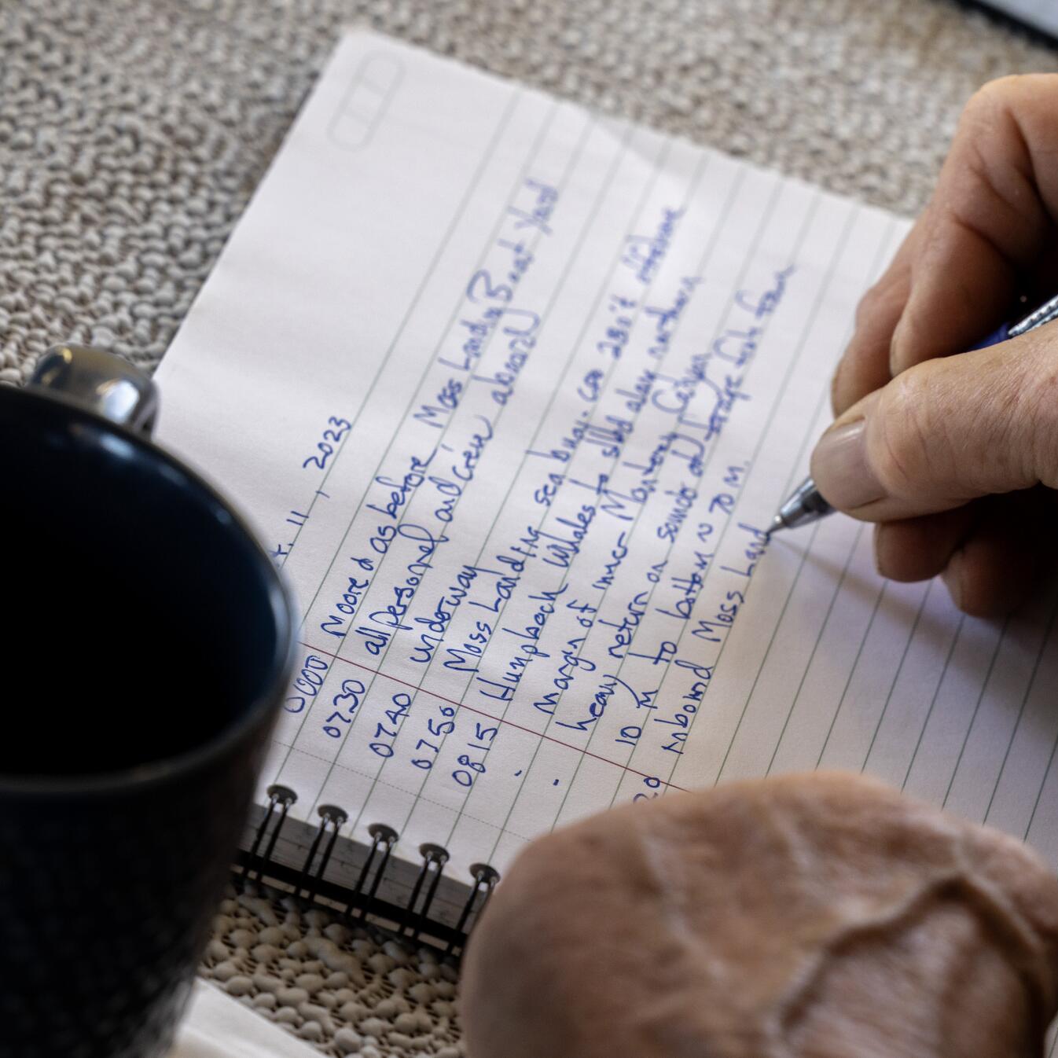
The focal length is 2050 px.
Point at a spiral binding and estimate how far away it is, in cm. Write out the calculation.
Pixel: (365, 879)
Edge pixels: (251, 835), (478, 913)
Size in the image = sqrt((478 - 251)**2 + (913 - 835)**2) = 240 px
True size ~ 3.7 cm
Distance from the camera = focal length * true size / size in the image = 2050 * 3.7 / 240 = 31.6 cm
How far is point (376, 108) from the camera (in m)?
0.415
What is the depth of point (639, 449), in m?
0.387
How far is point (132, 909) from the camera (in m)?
0.232
